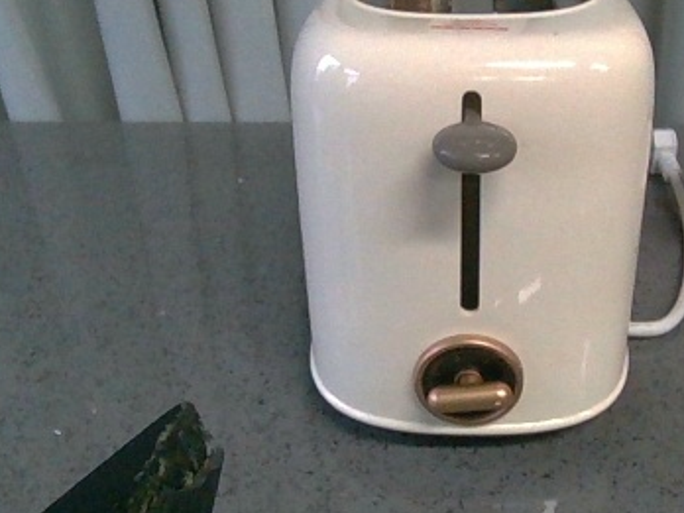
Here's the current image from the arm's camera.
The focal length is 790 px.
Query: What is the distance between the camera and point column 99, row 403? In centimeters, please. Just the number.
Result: 35.3
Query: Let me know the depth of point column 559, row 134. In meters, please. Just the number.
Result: 0.237
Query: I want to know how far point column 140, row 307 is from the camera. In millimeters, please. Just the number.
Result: 418
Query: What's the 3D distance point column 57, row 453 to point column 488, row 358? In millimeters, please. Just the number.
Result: 177
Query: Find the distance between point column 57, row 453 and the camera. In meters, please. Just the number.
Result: 0.328
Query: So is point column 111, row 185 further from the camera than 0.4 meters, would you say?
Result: Yes.
